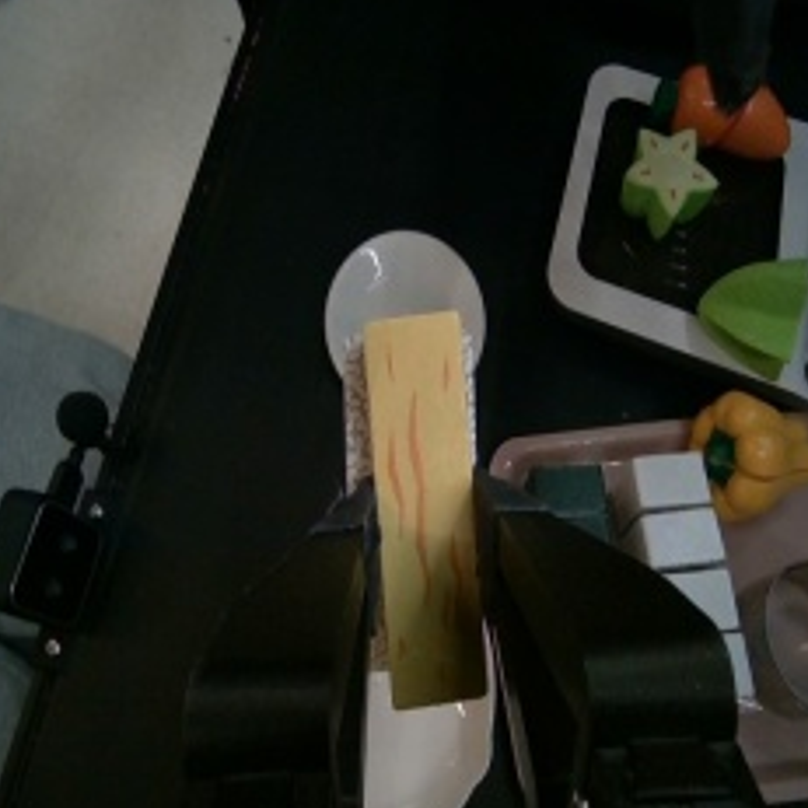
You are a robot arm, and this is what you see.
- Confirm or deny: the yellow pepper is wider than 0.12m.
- Nope
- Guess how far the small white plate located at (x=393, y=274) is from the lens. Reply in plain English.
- It's 0.353m away.
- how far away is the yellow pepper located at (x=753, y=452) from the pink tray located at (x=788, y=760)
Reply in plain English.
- Roughly 0.115m in a straight line.
